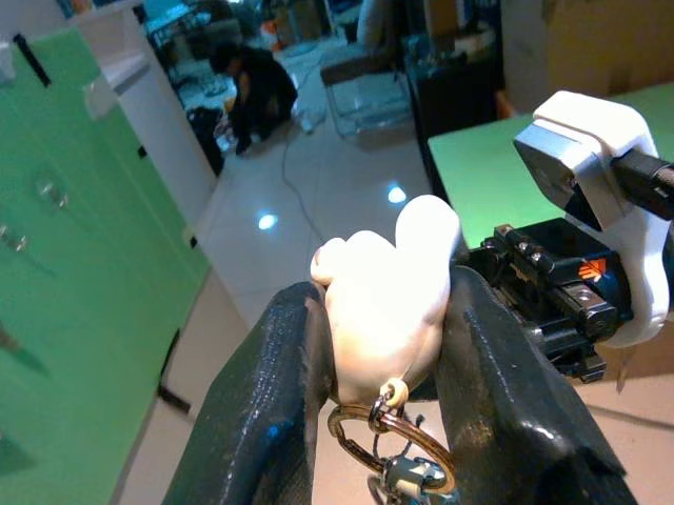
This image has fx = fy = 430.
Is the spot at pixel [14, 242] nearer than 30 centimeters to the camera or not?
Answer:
no
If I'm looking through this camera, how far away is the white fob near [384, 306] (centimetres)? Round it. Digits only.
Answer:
8
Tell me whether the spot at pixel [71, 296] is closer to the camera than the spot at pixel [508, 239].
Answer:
no
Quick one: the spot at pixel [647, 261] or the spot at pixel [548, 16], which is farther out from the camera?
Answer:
spot at pixel [548, 16]
